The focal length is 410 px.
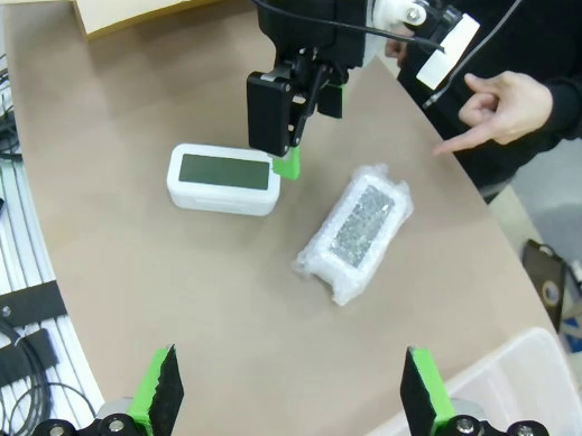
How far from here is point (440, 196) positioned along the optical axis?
22.82 inches

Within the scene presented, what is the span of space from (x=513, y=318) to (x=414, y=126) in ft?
1.096

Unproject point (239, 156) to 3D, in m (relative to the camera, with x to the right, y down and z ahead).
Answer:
(-0.063, -0.077, 0.498)

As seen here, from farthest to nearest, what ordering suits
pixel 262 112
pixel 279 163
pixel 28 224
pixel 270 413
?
pixel 28 224 → pixel 270 413 → pixel 279 163 → pixel 262 112

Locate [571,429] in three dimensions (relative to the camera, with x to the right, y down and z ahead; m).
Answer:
(0.371, 0.266, 0.387)

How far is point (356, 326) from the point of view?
482 millimetres

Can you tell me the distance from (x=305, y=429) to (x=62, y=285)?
0.342m

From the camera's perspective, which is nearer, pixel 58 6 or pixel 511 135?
pixel 511 135

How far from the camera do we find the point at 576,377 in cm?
144.4

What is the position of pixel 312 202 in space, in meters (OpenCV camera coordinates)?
(0.028, -0.021, 0.539)

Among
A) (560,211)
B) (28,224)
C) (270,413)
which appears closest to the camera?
(270,413)

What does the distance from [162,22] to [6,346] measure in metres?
0.604

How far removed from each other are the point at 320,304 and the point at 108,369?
266mm

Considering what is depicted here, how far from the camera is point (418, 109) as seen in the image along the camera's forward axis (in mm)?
642

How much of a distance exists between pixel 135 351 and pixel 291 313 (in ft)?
0.624

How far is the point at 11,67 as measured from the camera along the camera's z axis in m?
0.555

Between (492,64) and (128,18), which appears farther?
(492,64)

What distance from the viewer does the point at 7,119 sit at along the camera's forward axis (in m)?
0.642

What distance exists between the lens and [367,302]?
1.630ft

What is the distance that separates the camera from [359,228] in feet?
1.571

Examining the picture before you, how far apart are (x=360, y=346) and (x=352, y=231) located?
14.1 cm

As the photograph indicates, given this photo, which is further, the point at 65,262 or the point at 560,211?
the point at 560,211

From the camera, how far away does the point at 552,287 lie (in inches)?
61.12
